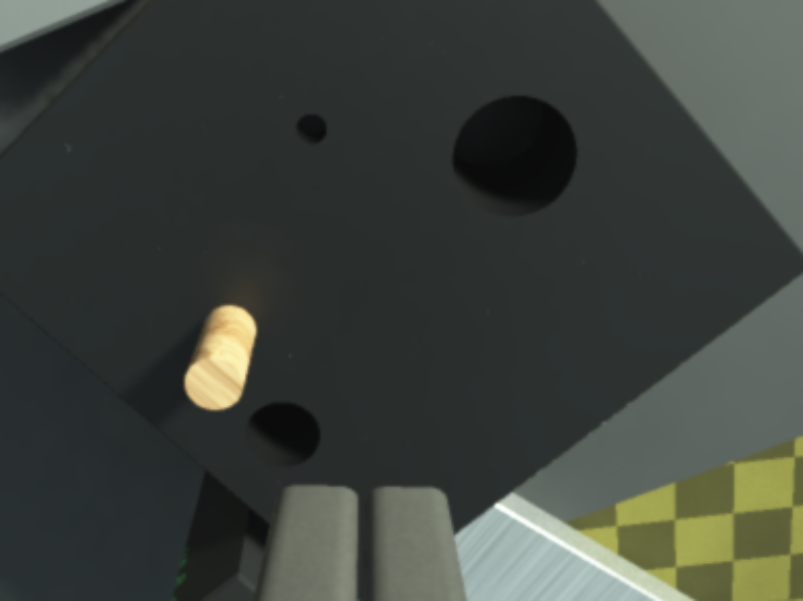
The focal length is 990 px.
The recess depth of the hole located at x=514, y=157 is 34 mm.
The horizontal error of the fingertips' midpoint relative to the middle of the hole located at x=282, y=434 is 31 mm.
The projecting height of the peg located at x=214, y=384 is 22 mm.
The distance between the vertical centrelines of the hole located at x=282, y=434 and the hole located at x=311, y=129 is 61 mm.
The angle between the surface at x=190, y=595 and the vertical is 1°.
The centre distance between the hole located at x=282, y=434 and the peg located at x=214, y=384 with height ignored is 24 mm.
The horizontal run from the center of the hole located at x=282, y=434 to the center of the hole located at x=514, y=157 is 69 mm.
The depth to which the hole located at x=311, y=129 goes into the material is 9 mm.
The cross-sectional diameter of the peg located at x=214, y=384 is 10 mm.
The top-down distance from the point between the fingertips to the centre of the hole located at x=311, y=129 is 35 mm.
